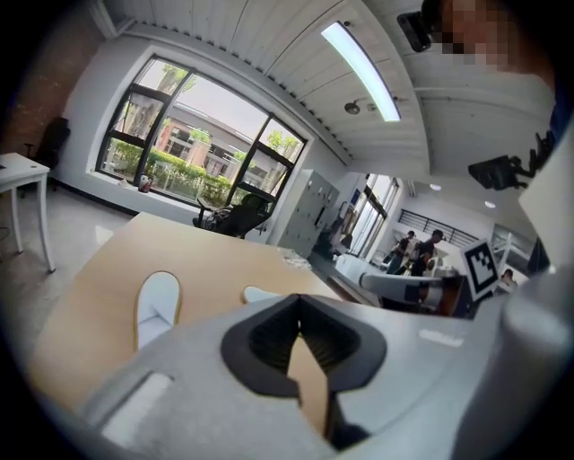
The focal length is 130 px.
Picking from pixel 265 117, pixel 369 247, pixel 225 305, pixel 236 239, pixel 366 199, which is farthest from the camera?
pixel 369 247

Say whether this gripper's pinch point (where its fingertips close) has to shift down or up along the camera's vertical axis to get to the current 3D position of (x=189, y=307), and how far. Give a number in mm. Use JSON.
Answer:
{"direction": "down", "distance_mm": 144}

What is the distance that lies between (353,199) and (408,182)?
3051 millimetres

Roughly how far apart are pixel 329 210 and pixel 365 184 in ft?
6.671

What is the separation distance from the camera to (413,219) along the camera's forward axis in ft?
13.893

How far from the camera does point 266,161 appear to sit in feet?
7.996

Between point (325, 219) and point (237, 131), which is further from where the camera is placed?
point (325, 219)

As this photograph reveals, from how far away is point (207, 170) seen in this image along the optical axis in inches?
79.03

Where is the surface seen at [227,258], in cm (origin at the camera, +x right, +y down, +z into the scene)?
(-28.8, 13.9, 55.1)

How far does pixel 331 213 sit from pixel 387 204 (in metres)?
3.371

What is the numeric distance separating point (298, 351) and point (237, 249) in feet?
1.801

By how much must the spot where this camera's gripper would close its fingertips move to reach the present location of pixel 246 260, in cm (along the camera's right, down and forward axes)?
(-22.9, 11.0, 50.3)

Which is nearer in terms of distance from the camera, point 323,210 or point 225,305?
point 225,305

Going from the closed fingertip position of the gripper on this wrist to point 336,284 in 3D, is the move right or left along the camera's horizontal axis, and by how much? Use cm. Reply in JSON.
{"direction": "right", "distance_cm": 79.2}

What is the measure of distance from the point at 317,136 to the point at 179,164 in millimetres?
2578

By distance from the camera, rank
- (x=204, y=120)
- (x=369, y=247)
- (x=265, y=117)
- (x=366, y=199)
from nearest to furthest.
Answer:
(x=204, y=120) → (x=265, y=117) → (x=366, y=199) → (x=369, y=247)

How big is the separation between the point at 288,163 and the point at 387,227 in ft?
15.318

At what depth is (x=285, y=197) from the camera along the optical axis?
2570 mm

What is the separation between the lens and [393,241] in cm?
469.2

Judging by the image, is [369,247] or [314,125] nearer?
[314,125]

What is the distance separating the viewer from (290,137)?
8.084ft

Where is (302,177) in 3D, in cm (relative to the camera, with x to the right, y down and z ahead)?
(18.4, -89.0, 233.1)

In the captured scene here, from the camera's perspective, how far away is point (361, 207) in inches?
164.39

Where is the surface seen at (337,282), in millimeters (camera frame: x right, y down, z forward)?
(835, 1032, 2311)

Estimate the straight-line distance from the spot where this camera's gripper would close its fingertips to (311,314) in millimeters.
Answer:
28

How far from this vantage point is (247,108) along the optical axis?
1.873 m

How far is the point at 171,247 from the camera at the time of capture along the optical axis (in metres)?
0.406
